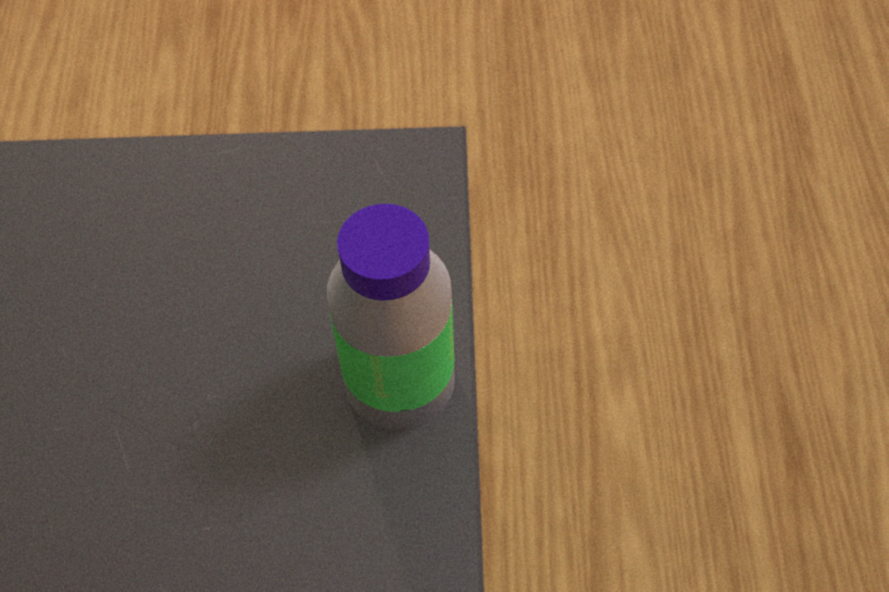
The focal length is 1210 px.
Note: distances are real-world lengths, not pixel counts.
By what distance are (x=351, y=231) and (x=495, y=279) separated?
995mm

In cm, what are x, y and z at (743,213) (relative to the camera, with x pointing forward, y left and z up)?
(143.0, -35.2, 9.8)

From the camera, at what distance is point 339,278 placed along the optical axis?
0.41 metres

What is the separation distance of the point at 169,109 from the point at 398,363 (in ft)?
3.92

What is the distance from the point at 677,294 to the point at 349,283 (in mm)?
1016

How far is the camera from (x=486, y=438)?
128.3 centimetres

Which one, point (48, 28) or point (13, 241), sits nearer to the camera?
point (13, 241)

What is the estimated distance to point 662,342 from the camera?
1.34m

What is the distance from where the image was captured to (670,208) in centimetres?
143.7

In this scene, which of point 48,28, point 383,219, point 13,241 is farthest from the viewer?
point 48,28

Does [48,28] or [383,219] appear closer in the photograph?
[383,219]

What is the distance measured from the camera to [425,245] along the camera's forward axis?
1.293 ft

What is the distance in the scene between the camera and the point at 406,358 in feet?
1.38

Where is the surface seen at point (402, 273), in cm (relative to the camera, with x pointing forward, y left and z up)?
(38.9, 1.4, 0.7)

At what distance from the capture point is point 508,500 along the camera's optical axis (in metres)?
1.25

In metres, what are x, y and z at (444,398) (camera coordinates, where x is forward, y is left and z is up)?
(0.463, 0.000, -0.039)

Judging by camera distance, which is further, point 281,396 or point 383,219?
point 281,396

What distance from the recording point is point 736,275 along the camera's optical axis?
1384mm

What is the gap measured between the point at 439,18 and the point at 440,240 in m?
1.15

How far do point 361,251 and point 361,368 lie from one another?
5.4 centimetres

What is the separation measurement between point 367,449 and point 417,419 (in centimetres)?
2.2

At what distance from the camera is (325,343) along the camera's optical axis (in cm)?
48.6

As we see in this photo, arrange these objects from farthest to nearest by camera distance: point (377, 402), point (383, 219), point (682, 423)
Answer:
point (682, 423) > point (377, 402) > point (383, 219)
